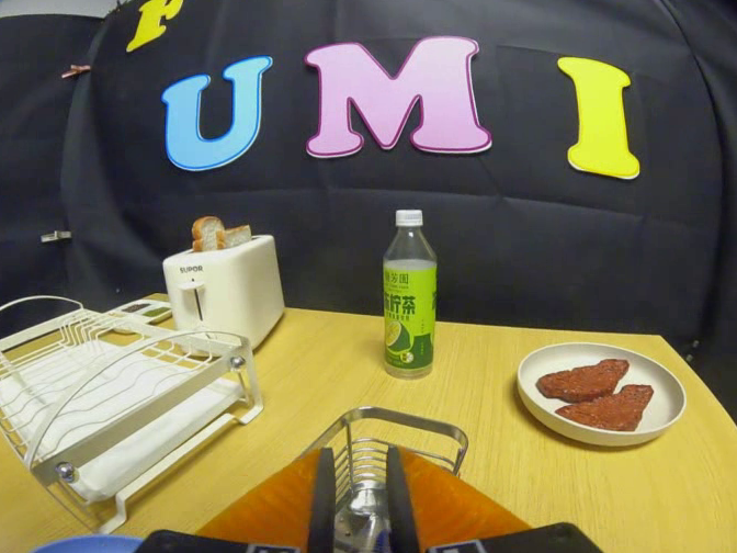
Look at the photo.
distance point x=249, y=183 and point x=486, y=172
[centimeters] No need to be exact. That's roughly 46 cm.
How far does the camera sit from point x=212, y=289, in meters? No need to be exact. I'd say 0.42 m.
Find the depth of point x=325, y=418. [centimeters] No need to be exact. Roughly 33 cm.
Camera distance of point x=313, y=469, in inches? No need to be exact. Approximately 5 in.
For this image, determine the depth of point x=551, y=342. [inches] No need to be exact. Point x=551, y=342 sits about 19 in away.
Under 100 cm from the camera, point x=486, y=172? yes
